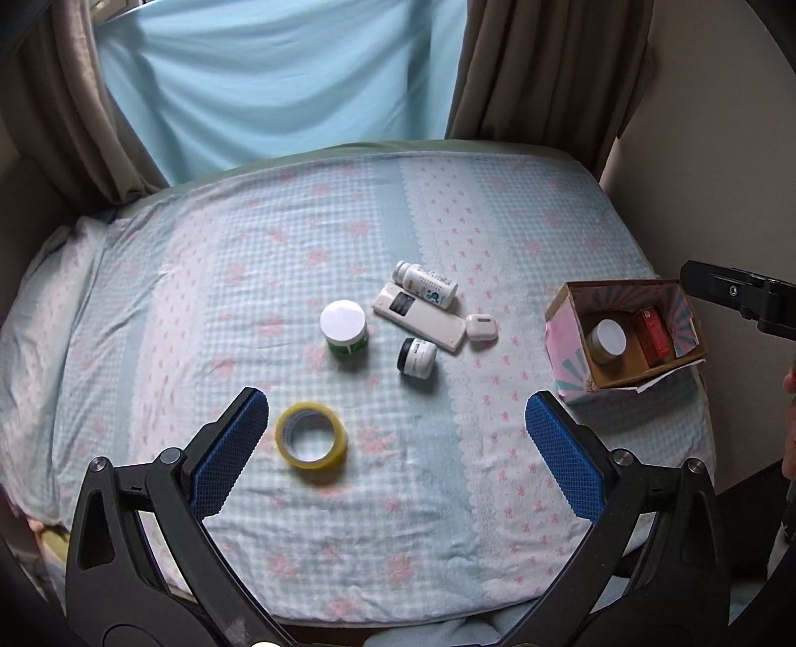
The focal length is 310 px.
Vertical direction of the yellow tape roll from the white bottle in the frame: down
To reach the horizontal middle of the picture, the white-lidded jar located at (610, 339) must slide left.
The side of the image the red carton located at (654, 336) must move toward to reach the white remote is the left.
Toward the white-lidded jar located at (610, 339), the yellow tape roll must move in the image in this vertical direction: up.
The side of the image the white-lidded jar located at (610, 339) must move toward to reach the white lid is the left.
